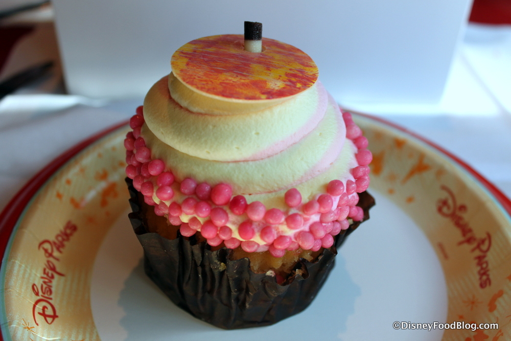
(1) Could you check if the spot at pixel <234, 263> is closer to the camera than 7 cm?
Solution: no
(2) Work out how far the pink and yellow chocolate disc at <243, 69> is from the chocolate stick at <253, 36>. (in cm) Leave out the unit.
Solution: 1.5
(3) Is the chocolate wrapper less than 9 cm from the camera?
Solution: no
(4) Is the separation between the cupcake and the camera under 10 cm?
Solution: no
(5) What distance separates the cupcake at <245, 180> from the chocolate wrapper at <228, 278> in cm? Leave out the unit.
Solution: 3.3
